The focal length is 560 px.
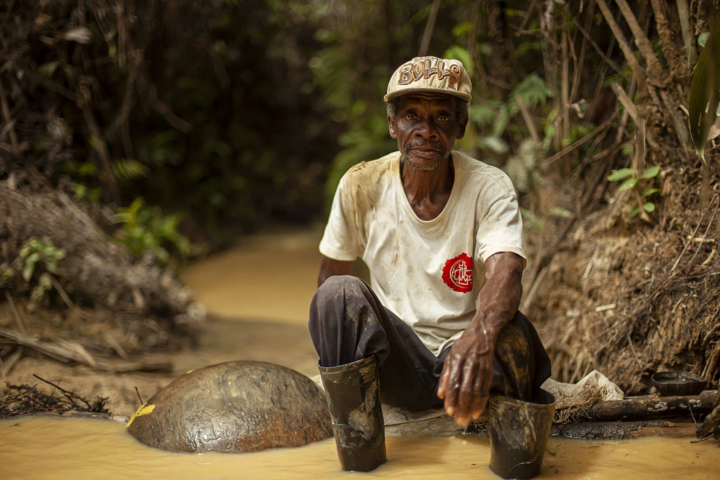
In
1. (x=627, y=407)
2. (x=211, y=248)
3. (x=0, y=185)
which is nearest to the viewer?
(x=627, y=407)

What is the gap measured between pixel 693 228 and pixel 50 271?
154 inches

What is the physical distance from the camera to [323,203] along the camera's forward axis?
10.0 metres

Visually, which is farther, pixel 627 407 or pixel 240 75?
pixel 240 75

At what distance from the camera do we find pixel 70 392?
113 inches

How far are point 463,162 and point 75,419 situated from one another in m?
2.17

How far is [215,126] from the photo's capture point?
8.15 m

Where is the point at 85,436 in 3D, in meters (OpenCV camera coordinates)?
(-1.21, 0.86, 2.45)

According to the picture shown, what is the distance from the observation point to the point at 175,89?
23.4 ft

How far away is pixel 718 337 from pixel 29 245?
400cm

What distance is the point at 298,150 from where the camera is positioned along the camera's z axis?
32.3 feet

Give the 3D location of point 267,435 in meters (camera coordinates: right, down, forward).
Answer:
(-0.39, 0.83, 2.37)

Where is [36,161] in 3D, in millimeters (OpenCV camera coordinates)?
(-2517, -612, 4332)

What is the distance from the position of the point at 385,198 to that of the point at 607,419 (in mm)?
1336

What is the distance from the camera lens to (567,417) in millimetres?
2365

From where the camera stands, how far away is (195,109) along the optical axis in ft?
25.8

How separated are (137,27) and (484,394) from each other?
4575mm

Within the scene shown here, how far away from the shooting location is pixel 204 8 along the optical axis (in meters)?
5.28

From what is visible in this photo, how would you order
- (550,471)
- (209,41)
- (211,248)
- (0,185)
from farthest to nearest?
(211,248) > (209,41) > (0,185) > (550,471)

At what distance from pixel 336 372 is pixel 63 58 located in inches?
164

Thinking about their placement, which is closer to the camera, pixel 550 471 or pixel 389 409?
pixel 550 471

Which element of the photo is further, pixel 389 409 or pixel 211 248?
pixel 211 248

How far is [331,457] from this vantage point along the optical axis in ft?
7.28
